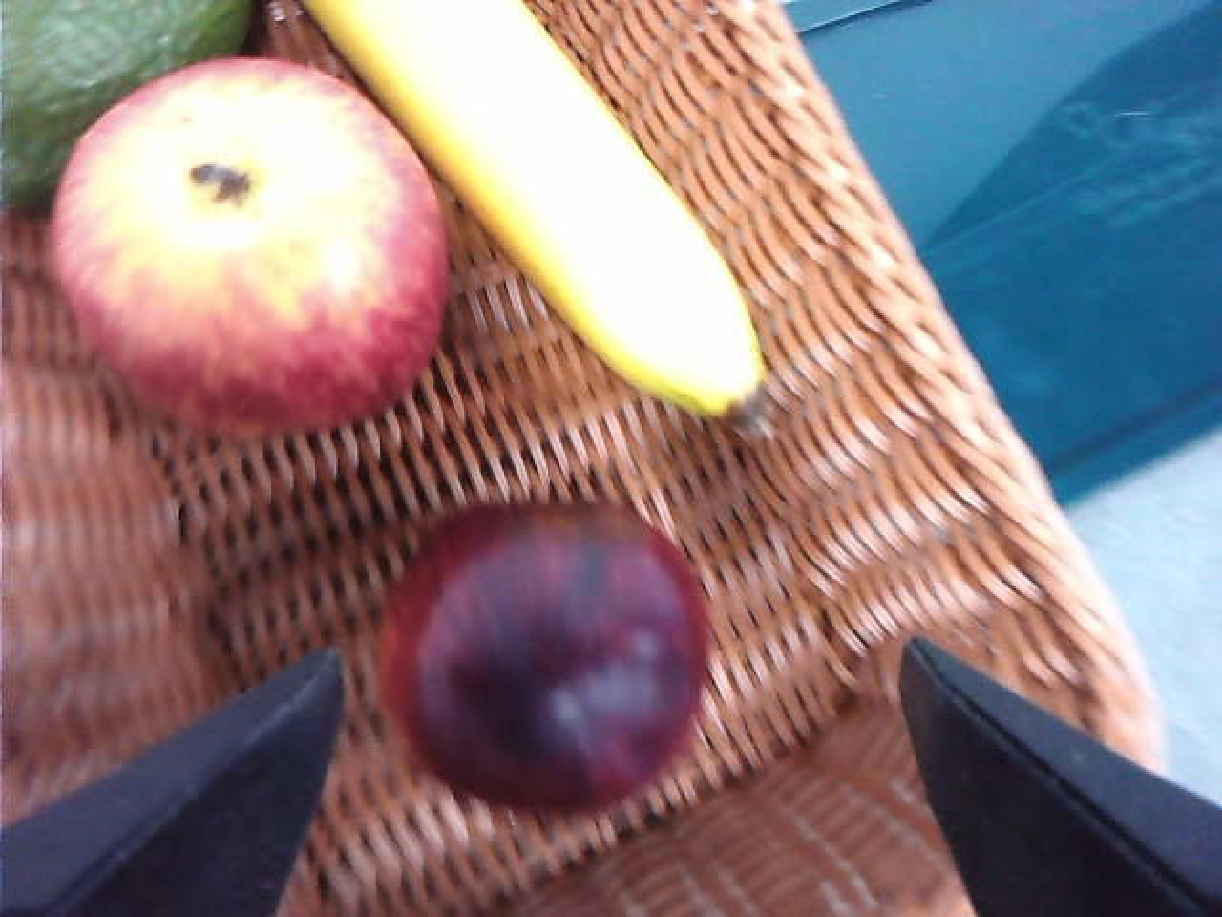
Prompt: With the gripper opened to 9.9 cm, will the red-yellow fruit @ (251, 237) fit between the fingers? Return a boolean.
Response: true

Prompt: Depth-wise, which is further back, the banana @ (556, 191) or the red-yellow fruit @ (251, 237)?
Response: the banana

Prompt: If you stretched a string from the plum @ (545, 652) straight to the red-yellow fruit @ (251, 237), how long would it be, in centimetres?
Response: 8.5 cm

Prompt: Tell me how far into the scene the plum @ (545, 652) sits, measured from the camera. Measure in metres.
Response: 0.143 m

